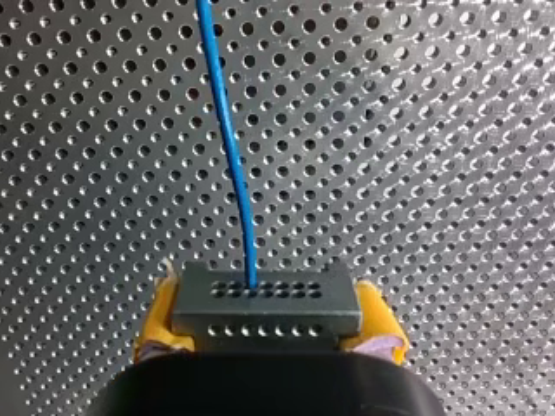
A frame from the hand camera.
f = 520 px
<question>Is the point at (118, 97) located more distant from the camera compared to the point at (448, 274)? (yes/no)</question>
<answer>No</answer>
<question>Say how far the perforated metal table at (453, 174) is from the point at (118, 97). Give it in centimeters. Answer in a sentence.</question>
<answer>It comes to 24.6 cm.</answer>
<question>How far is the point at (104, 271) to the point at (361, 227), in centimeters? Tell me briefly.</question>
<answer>Close to 21.2 cm.</answer>
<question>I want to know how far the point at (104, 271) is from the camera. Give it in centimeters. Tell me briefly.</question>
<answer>Depth: 42.5 cm.</answer>
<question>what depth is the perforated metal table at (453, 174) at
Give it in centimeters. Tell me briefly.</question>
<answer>Depth: 39.0 cm.</answer>
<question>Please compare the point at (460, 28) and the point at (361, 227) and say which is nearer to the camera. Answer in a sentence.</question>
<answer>The point at (460, 28) is nearer.</answer>
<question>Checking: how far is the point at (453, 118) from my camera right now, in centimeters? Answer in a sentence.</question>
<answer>I'd estimate 37.1 cm.</answer>
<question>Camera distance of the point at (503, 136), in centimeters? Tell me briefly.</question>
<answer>37.8 cm or so.</answer>
